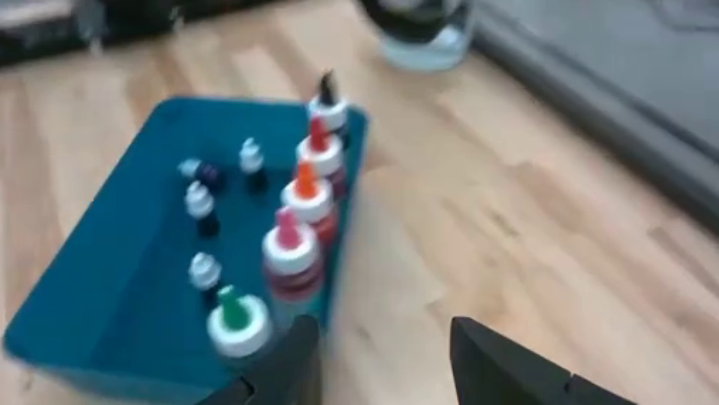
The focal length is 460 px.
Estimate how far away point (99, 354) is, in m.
0.327
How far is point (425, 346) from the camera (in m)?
0.327
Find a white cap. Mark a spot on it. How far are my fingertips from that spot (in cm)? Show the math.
Where the fingertips would meet: at (389, 333), depth ≈ 10.9 cm
White cap: at (198, 200), depth ≈ 36.1 cm
Forward = object depth − fingertip depth = 36.1 − 10.9 = 25.2 cm
Right of the fingertips ≈ -12.5 cm
Down from the fingertips ≈ -6.2 cm
Total distance = √(forward² + right² + down²) = √(25.2² + (-12.5)² + (-6.2)²) = 28.8 cm
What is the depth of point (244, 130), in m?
0.414
